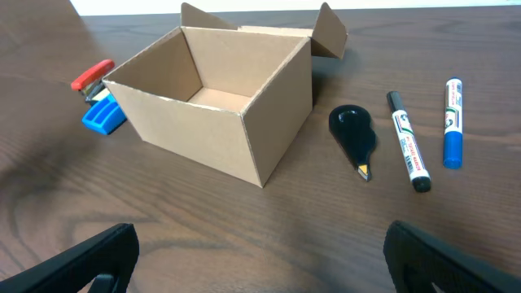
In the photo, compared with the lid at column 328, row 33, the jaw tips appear lower.
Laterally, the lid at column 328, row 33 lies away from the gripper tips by 7.8 cm to the right.
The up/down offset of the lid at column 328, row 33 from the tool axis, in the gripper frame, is 6.3 cm up.
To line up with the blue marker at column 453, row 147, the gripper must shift right.
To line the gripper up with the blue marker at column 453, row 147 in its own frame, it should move 18.7 cm to the right and 3.6 cm down.
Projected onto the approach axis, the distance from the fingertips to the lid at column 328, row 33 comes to 25.2 cm.
